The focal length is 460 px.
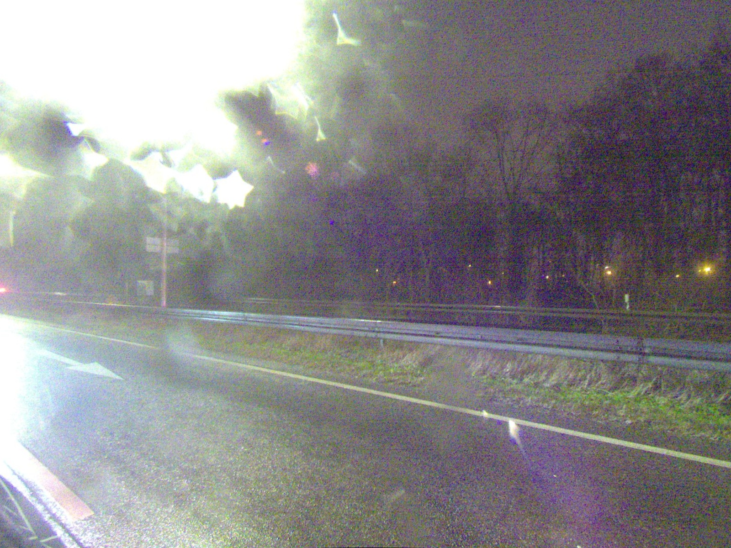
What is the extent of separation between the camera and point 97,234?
209 feet

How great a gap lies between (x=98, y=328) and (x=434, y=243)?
639 inches

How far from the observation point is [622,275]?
17.8m

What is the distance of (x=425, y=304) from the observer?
23716 mm

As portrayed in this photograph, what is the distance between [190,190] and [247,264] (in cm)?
1583

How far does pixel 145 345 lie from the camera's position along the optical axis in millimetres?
10574

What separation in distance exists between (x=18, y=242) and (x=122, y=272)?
11553 mm

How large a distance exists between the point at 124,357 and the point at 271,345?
9.49 ft

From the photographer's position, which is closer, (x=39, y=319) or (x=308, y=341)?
(x=308, y=341)

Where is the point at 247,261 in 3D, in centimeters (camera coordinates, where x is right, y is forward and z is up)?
(-963, 3742, 100)

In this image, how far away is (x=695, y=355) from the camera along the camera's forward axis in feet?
15.9

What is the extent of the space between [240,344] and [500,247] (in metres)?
33.6

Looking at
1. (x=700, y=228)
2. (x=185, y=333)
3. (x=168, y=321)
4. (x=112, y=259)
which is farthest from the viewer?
(x=112, y=259)

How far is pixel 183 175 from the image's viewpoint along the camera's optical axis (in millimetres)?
49207

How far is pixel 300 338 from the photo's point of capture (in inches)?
362

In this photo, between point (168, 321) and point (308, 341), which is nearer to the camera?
point (308, 341)

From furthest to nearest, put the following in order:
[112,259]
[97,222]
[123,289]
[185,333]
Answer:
[97,222]
[112,259]
[123,289]
[185,333]

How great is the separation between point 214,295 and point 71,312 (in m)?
17.4

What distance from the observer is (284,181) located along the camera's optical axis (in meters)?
39.9

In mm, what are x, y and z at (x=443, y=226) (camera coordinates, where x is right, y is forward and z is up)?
(4462, 25833, 2623)

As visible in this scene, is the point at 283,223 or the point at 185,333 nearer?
the point at 185,333

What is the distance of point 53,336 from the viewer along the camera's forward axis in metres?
13.0

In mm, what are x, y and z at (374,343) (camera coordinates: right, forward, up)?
(185, 8660, -1288)
